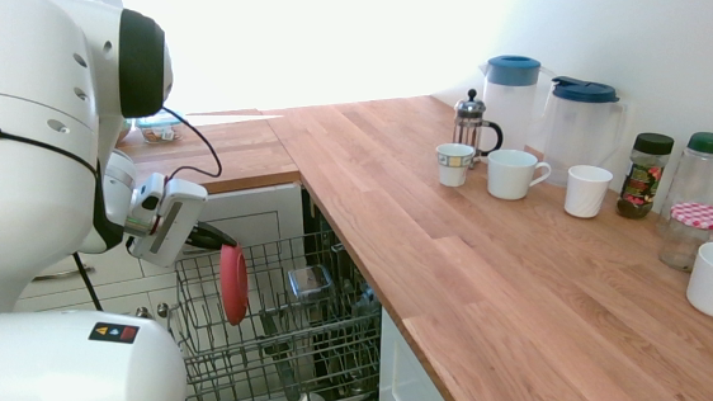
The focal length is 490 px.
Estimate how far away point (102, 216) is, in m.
0.73
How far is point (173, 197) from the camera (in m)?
0.91
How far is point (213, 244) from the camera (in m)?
1.03
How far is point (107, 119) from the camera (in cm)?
62.8
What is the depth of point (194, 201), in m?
0.93
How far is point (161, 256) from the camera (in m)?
1.01
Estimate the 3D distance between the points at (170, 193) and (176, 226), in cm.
8.4
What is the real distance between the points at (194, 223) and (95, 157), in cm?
34.1
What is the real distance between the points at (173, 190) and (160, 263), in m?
0.19
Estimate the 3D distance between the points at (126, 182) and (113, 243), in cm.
10.5
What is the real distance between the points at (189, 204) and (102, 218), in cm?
21.4
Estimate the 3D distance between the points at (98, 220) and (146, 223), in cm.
18.1
